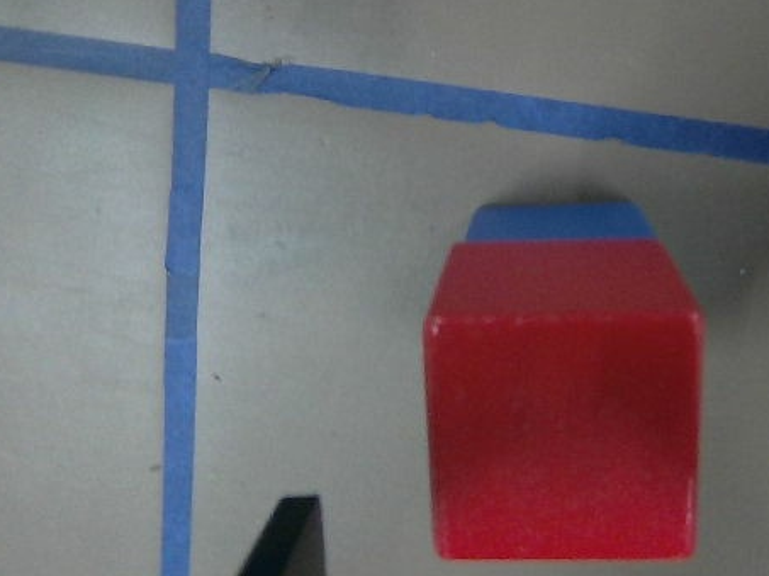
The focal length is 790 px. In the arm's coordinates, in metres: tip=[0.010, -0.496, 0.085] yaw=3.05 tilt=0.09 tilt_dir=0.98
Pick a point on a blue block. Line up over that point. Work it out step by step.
Blue block: pixel (581, 221)
Where the gripper would land: (558, 509)
Gap right in the image ≈ 0.008 m
Gap up in the image ≈ 0.048 m
Image right, in the arm's axes = (cos(yaw), sin(yaw)) = (cos(3.05), sin(3.05)) = (-0.996, 0.091)
Image up, in the arm's axes = (-sin(yaw), cos(yaw)) = (-0.091, -0.996)
Move = gap right × image right + gap up × image up = 0.008 × (-0.996, 0.091) + 0.048 × (-0.091, -0.996) = (-0.012, -0.047) m
Goal = tip + move = (0.010, -0.496) + (-0.012, -0.047) = (-0.002, -0.543) m
Distance to move = √((-0.012)² + (-0.047)²) = 0.049 m
Lined up already (within 0.02 m)? 0.049 ≥ 0.02, so no
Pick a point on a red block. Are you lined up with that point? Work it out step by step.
Red block: pixel (566, 345)
Where the gripper would land: (558, 509)
Gap right in the image ≈ 0.001 m
Gap up in the image ≈ 0.040 m
Image right, in the arm's axes = (cos(yaw), sin(yaw)) = (cos(3.05), sin(3.05)) = (-0.996, 0.091)
Image up, in the arm's axes = (-sin(yaw), cos(yaw)) = (-0.091, -0.996)
Move = gap right × image right + gap up × image up = 0.001 × (-0.996, 0.091) + 0.040 × (-0.091, -0.996) = (-0.005, -0.040) m
Goal = tip + move = (0.010, -0.496) + (-0.005, -0.040) = (0.005, -0.536) m
Distance to move = √((-0.005)² + (-0.040)²) = 0.040 m
Lined up (within 0.02 m)? 0.040 ≥ 0.02, so no
